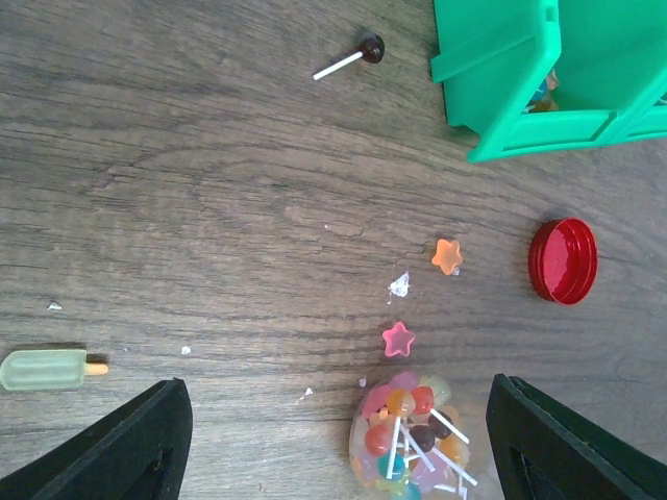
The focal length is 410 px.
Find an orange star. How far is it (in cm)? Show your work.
Pixel: (448, 259)
Endpoints: (447, 241), (447, 274)
Apparent size = 274 - 241 = 33 px
Actual size: about 2.0 cm
Distance = focal length * actual size / apparent size = 410 * 2.0 / 33 = 24.8 cm
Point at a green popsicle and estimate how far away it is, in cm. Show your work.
Pixel: (56, 369)
Endpoints: (53, 350), (54, 389)
Apparent size = sqrt((54 - 53)^2 + (389 - 350)^2) = 39 px
Actual size: about 1.5 cm
Distance = focal length * actual size / apparent size = 410 * 1.5 / 39 = 15.8 cm
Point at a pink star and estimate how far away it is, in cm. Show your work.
Pixel: (399, 338)
Endpoints: (399, 322), (399, 353)
Apparent size = 353 - 322 = 31 px
Actual size: about 1.8 cm
Distance = focal length * actual size / apparent size = 410 * 1.8 / 31 = 23.8 cm
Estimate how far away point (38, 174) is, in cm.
15.9
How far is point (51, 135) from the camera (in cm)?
16.0
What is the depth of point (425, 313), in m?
0.252
